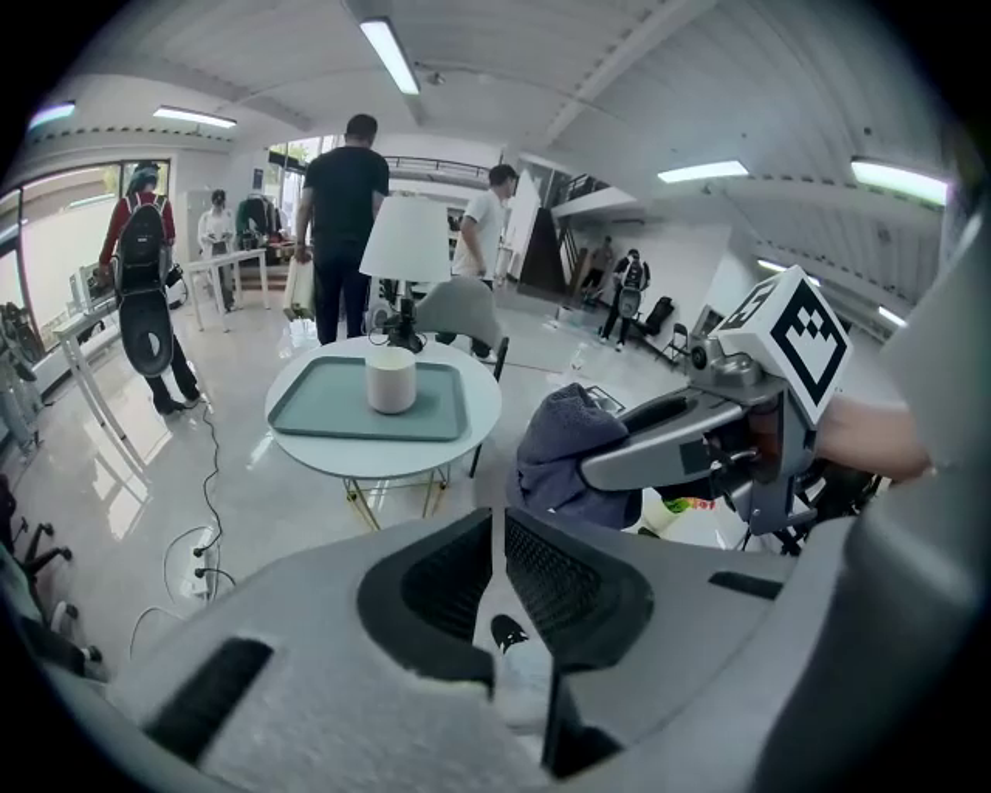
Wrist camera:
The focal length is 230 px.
Looking through the camera, the tray at (329, 408) is about 35.7 centimeters away.
Looking through the camera, the grey chair at (460, 308) is about 102.1 centimeters away.
Looking through the camera, the table lamp at (408, 250) is about 40.4 centimeters away.
Looking through the camera, the cloth at (565, 451) is about 14.6 centimeters away.
Looking through the camera, the mug at (390, 381) is about 34.5 centimeters away.
The mug at (390, 381) is roughly 7.9 centimeters across.
